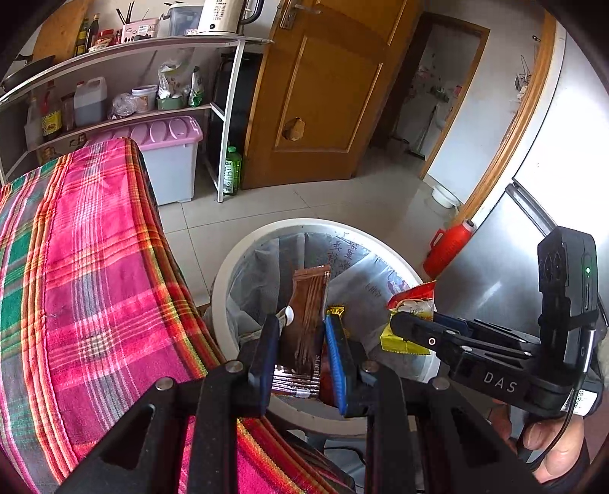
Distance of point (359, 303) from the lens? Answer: The camera sees point (359, 303) at a depth of 33.1 centimeters.
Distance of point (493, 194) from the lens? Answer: The camera sees point (493, 194) at a depth of 75.7 centimeters.
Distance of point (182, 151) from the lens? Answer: The camera sees point (182, 151) at a depth of 74.0 centimeters.
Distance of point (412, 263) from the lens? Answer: The camera sees point (412, 263) at a depth of 109.4 centimeters.
